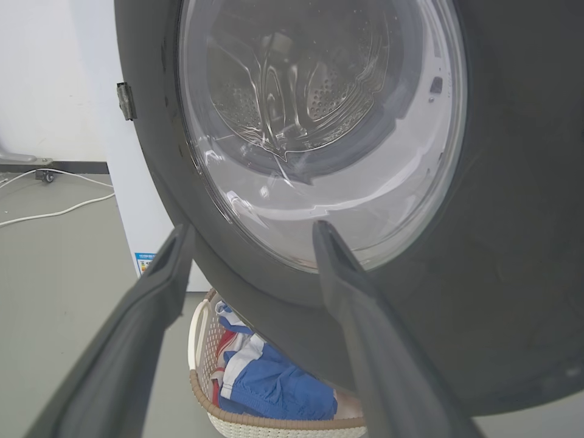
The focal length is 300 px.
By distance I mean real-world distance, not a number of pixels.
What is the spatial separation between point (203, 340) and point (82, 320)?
13.31 inches

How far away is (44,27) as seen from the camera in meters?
0.76

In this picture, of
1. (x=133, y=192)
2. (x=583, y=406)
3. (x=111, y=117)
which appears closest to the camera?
(x=111, y=117)

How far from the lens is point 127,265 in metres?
0.73

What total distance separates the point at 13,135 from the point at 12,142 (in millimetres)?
28

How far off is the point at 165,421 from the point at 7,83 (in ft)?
3.55

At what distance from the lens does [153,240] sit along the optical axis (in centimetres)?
55.1

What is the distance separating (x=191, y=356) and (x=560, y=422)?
0.66m

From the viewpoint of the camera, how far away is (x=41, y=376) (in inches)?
19.77

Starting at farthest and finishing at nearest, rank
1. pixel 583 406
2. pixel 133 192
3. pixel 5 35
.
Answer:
1. pixel 5 35
2. pixel 583 406
3. pixel 133 192

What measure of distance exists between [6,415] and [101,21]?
63.2cm

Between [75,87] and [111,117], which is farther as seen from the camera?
[75,87]

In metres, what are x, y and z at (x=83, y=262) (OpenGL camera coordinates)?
(-0.536, -0.113, -0.726)

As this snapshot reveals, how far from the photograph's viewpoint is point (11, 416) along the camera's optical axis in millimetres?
446

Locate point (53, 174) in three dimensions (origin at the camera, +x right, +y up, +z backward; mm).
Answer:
(-868, 162, -1006)

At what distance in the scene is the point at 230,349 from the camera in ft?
1.71

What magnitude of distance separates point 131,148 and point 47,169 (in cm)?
83.7

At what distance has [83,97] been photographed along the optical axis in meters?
0.88

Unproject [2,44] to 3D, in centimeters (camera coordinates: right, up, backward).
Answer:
(-84.8, 51.5, -76.0)

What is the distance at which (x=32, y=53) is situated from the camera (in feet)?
2.60

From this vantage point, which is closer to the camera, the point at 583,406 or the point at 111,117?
the point at 111,117

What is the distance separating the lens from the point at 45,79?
0.84 meters
